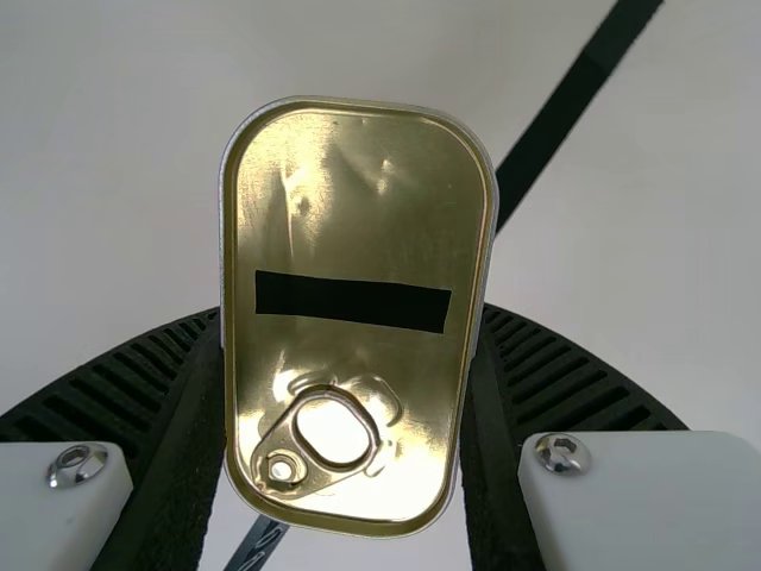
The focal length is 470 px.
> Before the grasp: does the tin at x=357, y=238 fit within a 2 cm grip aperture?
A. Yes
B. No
B.
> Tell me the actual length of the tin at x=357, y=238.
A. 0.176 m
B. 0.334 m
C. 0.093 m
C.
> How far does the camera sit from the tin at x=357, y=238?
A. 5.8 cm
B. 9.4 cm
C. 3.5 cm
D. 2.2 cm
B.
